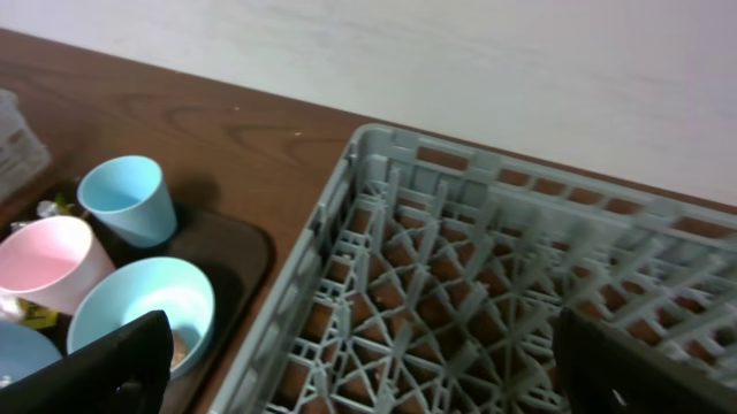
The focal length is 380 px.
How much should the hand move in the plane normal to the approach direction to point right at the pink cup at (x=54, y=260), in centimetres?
29.8 centimetres to the left / 12.4 centimetres down
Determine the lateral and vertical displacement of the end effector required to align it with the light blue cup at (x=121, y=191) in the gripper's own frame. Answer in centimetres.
26.8 centimetres to the left / 8.3 centimetres down
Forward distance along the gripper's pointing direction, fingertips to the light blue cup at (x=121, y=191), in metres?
0.301 metres
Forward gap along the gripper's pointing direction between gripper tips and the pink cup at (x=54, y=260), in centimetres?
22.6 centimetres
